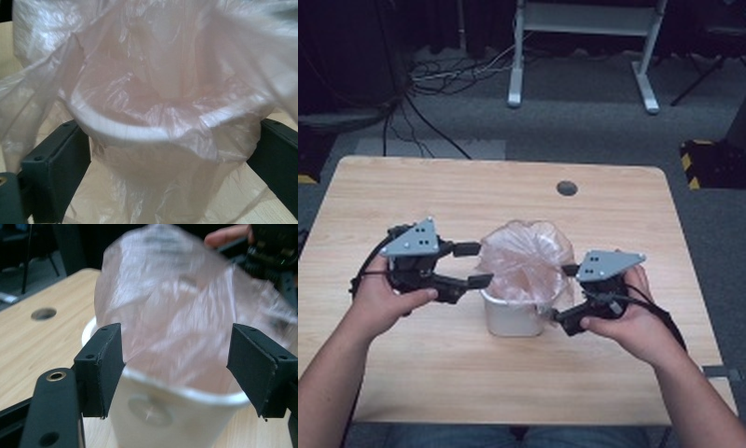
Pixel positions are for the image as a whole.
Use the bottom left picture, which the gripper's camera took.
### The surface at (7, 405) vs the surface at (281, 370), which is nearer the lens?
The surface at (281, 370).

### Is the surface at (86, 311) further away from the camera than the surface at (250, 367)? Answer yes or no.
Yes.

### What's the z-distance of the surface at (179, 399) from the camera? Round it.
11 centimetres.

